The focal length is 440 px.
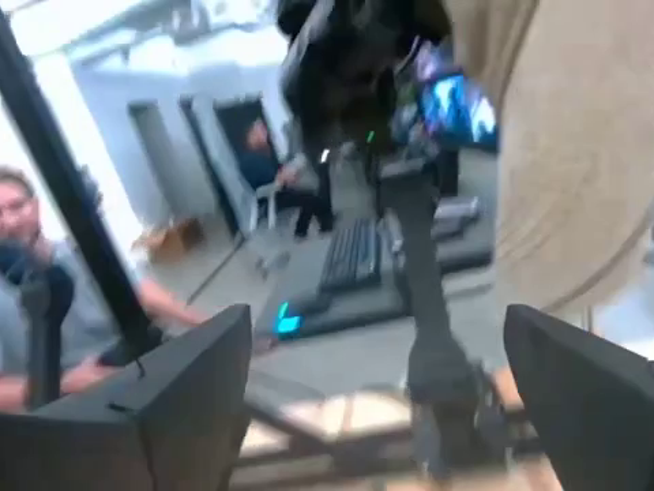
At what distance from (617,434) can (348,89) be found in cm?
26.8

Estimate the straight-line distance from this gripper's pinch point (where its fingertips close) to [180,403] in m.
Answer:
0.054

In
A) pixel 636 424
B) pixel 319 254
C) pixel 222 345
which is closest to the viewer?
pixel 636 424

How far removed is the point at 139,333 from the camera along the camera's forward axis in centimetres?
57.0

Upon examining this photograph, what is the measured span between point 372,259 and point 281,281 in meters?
0.257

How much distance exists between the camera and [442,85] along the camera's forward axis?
1.027 meters

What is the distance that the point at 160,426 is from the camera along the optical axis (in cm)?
6.3

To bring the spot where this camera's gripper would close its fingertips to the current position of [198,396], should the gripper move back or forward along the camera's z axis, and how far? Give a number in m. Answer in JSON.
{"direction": "back", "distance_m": 0.033}

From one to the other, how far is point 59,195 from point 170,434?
1.734 ft

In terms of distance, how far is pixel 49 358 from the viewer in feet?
2.095

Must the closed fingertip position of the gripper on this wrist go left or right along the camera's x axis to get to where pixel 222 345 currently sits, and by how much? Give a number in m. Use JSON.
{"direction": "left", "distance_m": 0.034}

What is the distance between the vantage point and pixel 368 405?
73.8 centimetres

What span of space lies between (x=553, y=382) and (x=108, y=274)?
0.554 m

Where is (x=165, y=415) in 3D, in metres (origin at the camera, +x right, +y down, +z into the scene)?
(-0.023, 0.025, 0.065)

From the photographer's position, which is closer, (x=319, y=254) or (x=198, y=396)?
(x=198, y=396)

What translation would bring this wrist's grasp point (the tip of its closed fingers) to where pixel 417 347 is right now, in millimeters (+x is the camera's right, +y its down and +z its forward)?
(101, 108, 444)

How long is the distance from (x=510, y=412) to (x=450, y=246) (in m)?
0.375

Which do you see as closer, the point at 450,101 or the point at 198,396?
the point at 198,396

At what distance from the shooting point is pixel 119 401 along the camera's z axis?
0.200 ft

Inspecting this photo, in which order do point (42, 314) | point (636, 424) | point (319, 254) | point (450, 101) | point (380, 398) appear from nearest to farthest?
1. point (636, 424)
2. point (42, 314)
3. point (380, 398)
4. point (450, 101)
5. point (319, 254)

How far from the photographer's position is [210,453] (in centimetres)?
8.2

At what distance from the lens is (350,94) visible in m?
0.303

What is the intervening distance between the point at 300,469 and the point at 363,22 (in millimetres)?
607

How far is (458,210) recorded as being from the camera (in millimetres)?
1018

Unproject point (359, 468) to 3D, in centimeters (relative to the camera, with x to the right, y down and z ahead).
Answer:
(4.6, 31.3, 61.5)

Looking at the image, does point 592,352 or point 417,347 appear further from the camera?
point 417,347

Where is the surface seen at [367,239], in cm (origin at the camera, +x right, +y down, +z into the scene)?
(11.8, -1.7, 127.8)
